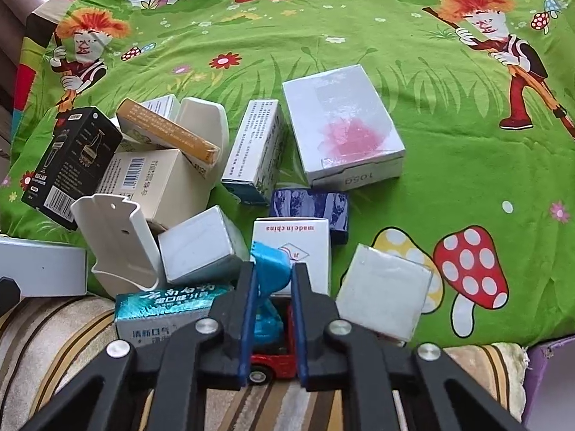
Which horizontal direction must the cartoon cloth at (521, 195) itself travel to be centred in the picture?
left
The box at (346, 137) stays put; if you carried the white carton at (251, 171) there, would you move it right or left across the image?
right
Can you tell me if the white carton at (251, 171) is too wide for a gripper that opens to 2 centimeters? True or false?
true
